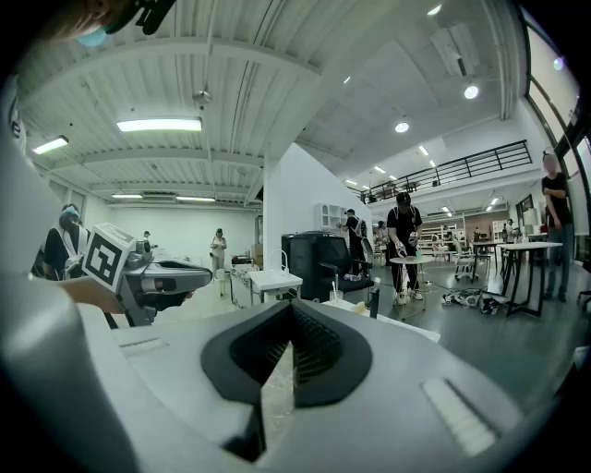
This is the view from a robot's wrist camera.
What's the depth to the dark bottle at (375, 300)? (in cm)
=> 64.8
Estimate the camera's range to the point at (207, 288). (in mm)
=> 3244
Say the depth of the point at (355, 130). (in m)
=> 5.078
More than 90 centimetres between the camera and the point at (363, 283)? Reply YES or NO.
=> YES.
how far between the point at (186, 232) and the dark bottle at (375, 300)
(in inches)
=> 226.4
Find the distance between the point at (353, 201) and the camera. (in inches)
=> 171.3
